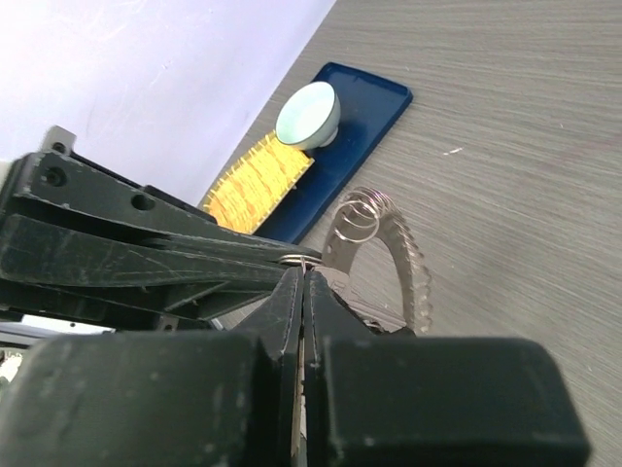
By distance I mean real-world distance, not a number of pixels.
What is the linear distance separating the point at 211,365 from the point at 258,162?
0.633 m

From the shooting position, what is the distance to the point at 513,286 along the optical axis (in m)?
0.359

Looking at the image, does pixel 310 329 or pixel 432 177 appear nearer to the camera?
pixel 310 329

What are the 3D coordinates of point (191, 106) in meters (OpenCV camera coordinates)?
(-0.230, -0.242, 0.724)

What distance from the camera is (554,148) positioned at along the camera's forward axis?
385 mm

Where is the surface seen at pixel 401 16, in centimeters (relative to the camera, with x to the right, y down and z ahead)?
(14.5, -35.0, 61.0)

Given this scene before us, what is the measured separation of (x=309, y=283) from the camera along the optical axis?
12.5 cm

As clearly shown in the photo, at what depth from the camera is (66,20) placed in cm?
56.6

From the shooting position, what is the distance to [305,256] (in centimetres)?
16.8

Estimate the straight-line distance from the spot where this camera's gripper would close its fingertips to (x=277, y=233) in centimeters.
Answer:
43.3

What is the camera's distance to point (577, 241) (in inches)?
13.42

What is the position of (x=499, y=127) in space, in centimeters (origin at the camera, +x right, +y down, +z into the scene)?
(21.3, -12.0, 43.1)

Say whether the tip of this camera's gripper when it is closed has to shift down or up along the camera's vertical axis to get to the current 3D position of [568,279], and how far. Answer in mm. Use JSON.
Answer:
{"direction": "down", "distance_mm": 23}

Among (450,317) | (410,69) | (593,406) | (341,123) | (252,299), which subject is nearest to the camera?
(252,299)

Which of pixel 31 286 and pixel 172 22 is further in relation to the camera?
pixel 172 22

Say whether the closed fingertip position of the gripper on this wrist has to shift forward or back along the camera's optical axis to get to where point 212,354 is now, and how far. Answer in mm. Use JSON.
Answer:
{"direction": "back", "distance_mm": 115}

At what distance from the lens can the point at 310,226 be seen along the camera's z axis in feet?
1.778

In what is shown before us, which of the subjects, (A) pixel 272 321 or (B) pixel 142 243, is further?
(B) pixel 142 243

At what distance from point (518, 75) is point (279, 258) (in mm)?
426

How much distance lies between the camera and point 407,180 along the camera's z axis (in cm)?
47.8

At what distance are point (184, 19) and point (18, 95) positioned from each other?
288mm

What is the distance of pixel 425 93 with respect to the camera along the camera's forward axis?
1.694 feet

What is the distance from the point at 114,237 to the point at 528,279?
348 mm

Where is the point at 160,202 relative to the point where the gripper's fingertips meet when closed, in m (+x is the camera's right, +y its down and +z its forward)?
(-0.062, -0.031, 0.013)

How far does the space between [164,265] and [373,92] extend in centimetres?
50.1

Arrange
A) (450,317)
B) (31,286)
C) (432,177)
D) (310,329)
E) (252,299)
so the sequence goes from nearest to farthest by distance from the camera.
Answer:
(310,329), (31,286), (252,299), (450,317), (432,177)

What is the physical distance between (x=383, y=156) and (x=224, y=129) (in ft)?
1.303
